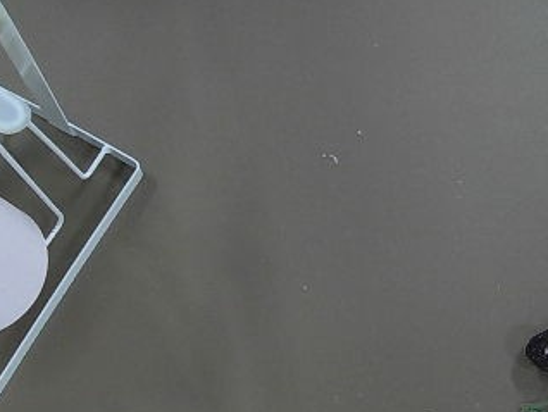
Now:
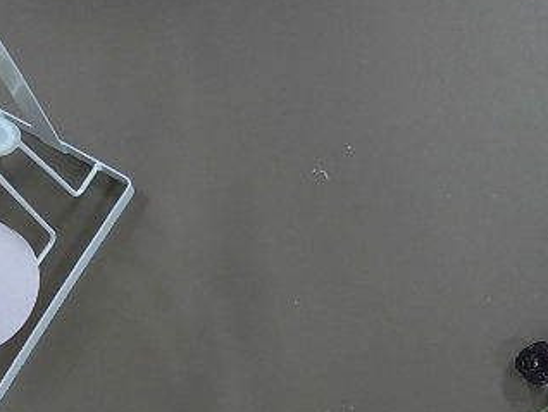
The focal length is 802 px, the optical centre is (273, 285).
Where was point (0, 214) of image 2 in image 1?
[9, 195]
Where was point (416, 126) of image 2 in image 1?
[427, 111]
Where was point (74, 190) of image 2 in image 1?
[83, 172]
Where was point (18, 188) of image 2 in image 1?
[26, 169]
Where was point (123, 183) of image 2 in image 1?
[131, 166]
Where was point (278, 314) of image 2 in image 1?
[287, 299]
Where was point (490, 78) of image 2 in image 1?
[502, 63]
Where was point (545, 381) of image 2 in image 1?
out of view
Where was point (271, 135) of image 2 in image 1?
[281, 119]
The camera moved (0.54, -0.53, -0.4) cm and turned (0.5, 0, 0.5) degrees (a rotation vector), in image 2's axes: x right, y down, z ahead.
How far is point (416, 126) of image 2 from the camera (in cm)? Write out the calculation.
Match in image 1: (427, 111)
Lens distortion: small
Without the rotation = (427, 111) rotated by (-0.5, 0, -0.5) degrees = (425, 117)
Disparity in x = 425 - 416 = 9 px, too small to triangulate
Estimated depth: about 55.2 cm
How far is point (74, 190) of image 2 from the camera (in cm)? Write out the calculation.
Match in image 1: (83, 172)
Lens distortion: small
Without the rotation = (83, 172) rotated by (-0.5, 0, -0.5) degrees = (82, 181)
Disparity in y = 181 - 190 = -9 px, too small to triangulate
Estimated depth: about 53.5 cm
